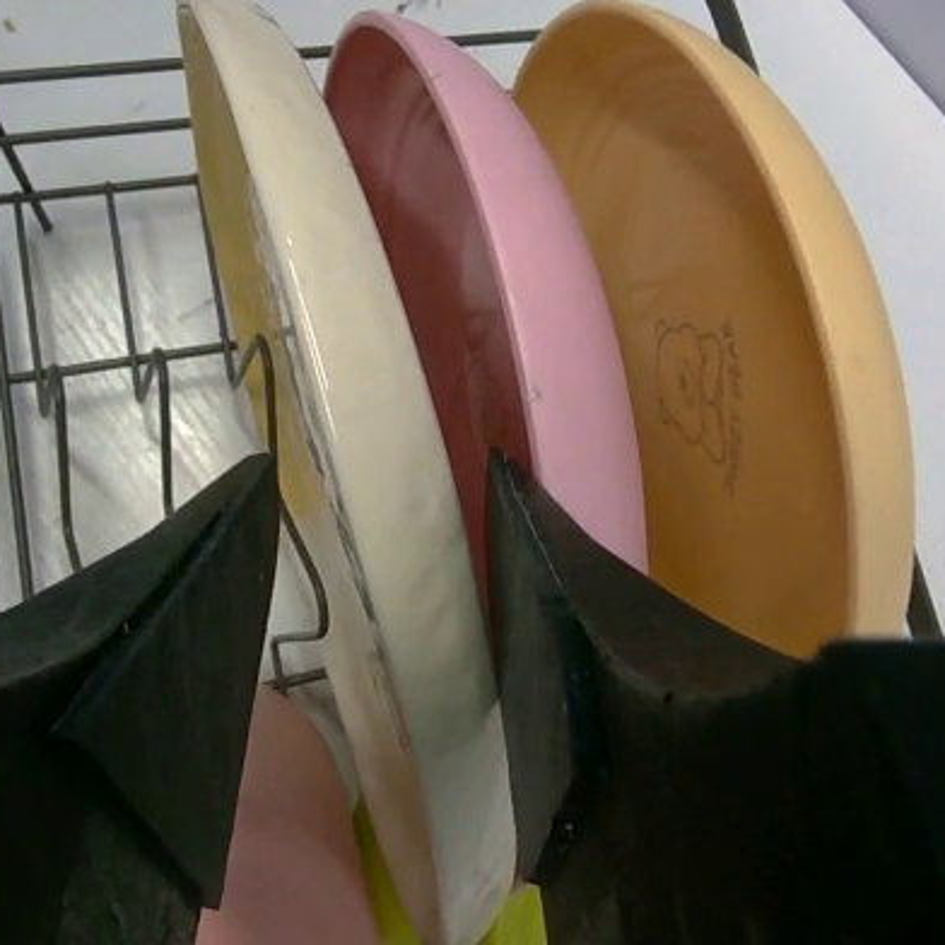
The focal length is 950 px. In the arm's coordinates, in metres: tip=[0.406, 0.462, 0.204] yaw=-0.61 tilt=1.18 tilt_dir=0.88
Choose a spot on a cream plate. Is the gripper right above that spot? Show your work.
Cream plate: pixel (370, 488)
Spot straight below the gripper: (377, 478)
Error right in the image ≈ -0.005 m
Error up in the image ≈ -0.006 m
Image right, in the arm's axes = (cos(yaw), sin(yaw)) = (cos(-0.61), sin(-0.61)) = (0.820, -0.573)
Image up, in the arm's axes = (-sin(yaw), cos(yaw)) = (0.573, 0.820)
Move = error right × image right + error up × image up = -0.005 × (0.820, -0.573) + (-0.006) × (0.573, 0.820) = (-0.008, -0.002) m
Goal = tip + move = (0.406, 0.462) + (-0.008, -0.002) = (0.398, 0.460) m
Distance to move = √((-0.008)² + (-0.002)²) = 0.008 m
Lined up (within 0.02 m)? 0.008 < 0.02, so yes
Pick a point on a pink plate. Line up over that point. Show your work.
Pink plate: pixel (497, 280)
Spot straight below the gripper: (377, 478)
Error right in the image ≈ 0.014 m
Error up in the image ≈ 0.027 m
Image right, in the arm's axes = (cos(yaw), sin(yaw)) = (cos(-0.61), sin(-0.61)) = (0.820, -0.573)
Image up, in the arm's axes = (-sin(yaw), cos(yaw)) = (0.573, 0.820)
Move = error right × image right + error up × image up = 0.014 × (0.820, -0.573) + 0.027 × (0.573, 0.820) = (0.027, 0.014) m
Goal = tip + move = (0.406, 0.462) + (0.027, 0.014) = (0.433, 0.476) m
Distance to move = √(0.027² + 0.014²) = 0.030 m
Lined up before moving (within 0.02 m)? 0.030 ≥ 0.02, so no
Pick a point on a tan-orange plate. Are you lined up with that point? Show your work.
Tan-orange plate: pixel (743, 292)
Spot straight below the gripper: (377, 478)
Error right in the image ≈ 0.089 m
Error up in the image ≈ 0.052 m
Image right, in the arm's axes = (cos(yaw), sin(yaw)) = (cos(-0.61), sin(-0.61)) = (0.820, -0.573)
Image up, in the arm's axes = (-sin(yaw), cos(yaw)) = (0.573, 0.820)
Move = error right × image right + error up × image up = 0.089 × (0.820, -0.573) + 0.052 × (0.573, 0.820) = (0.103, -0.008) m
Goal = tip + move = (0.406, 0.462) + (0.103, -0.008) = (0.509, 0.454) m
Distance to move = √(0.103² + (-0.008)²) = 0.103 m
Lined up (within 0.02 m)? 0.103 ≥ 0.02, so no
